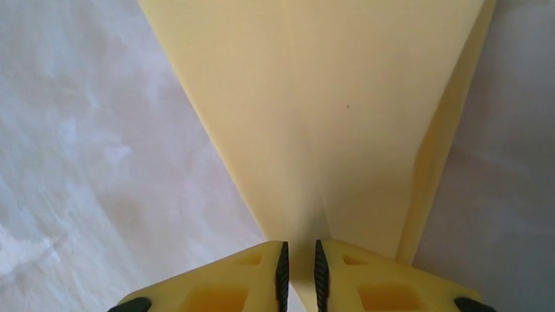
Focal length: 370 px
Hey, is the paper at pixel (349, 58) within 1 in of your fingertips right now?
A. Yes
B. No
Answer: B. No
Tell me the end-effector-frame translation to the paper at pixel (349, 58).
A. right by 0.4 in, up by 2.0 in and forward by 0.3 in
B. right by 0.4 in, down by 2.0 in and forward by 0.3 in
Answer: A. right by 0.4 in, up by 2.0 in and forward by 0.3 in
